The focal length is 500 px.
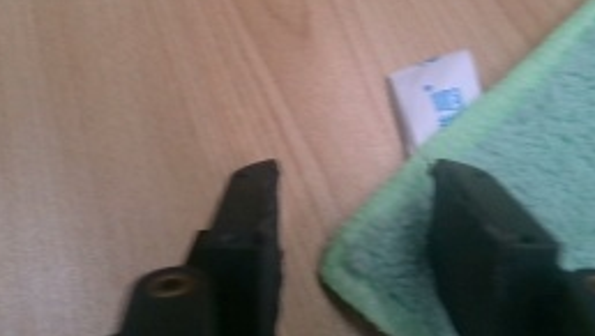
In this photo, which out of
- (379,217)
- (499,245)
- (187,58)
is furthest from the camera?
(187,58)

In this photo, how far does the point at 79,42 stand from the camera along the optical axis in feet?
0.447

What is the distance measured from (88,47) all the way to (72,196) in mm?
43

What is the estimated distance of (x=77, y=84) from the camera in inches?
5.16

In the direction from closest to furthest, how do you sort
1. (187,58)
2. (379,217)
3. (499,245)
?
1. (499,245)
2. (379,217)
3. (187,58)

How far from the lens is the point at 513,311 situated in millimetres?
69

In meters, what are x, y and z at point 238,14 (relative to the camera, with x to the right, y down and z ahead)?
(-0.016, -0.042, 0.138)

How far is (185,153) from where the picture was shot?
0.122 metres

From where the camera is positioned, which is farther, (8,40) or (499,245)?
(8,40)

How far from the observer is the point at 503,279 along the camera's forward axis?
0.068 m

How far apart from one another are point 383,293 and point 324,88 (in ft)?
0.175

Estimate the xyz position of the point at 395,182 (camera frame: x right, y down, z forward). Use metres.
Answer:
(0.023, 0.004, 0.117)

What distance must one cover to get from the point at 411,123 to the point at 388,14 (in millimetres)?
34

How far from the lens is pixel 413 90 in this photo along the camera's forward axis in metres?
0.127

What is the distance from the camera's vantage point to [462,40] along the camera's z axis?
13.3cm

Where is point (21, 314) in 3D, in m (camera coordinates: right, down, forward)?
(-0.059, 0.032, 0.109)

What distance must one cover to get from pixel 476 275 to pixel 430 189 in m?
0.034

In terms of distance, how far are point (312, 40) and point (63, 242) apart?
79 mm

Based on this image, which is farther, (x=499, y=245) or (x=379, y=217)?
(x=379, y=217)

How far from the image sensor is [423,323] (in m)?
0.099

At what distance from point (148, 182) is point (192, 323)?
0.210 ft

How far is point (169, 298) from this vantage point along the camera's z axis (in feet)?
0.217
